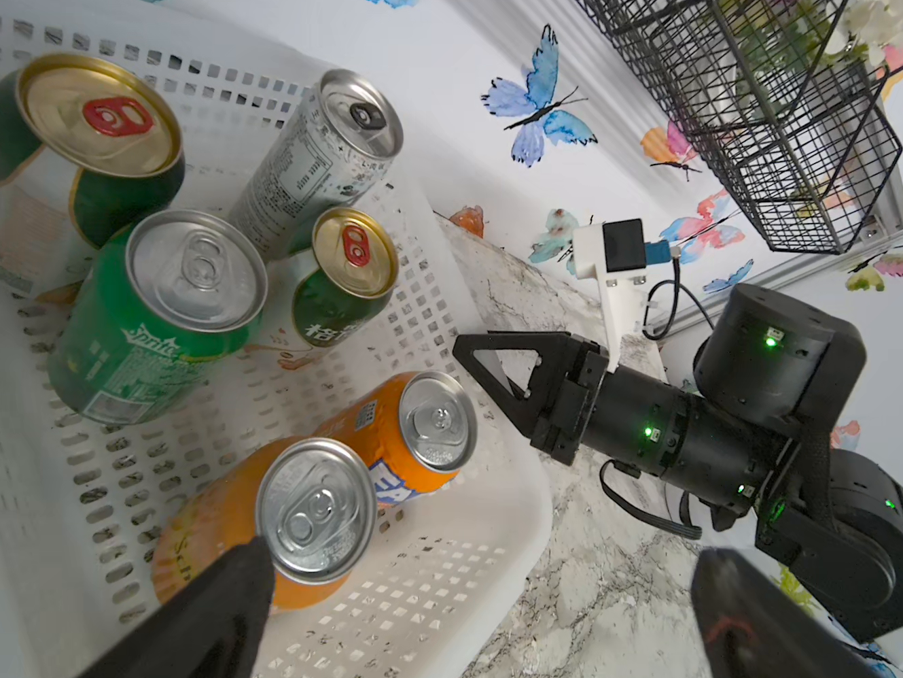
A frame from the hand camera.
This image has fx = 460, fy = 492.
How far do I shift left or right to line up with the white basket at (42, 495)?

Left: 8.1 in

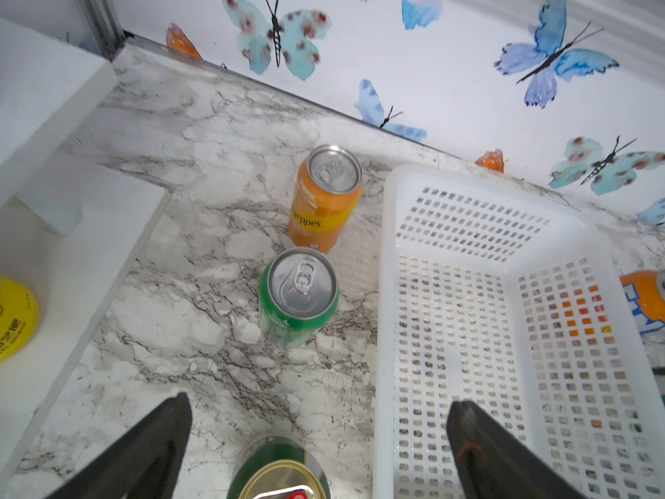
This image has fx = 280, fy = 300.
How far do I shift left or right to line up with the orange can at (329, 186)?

Right: 0.4 in

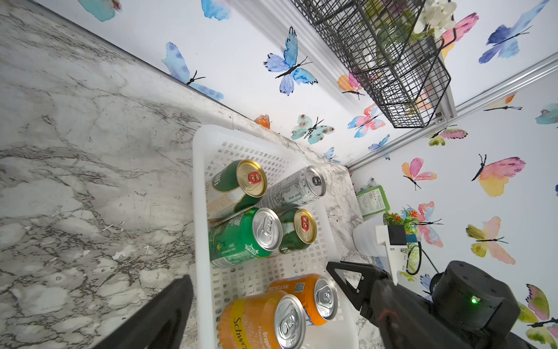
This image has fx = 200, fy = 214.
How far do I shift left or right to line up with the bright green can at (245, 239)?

Left: 1.8 in

